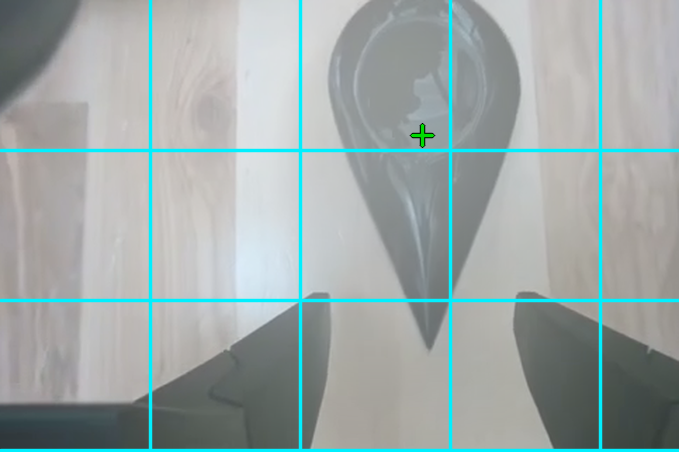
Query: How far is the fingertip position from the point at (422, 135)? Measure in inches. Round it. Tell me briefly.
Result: I estimate 2 inches.
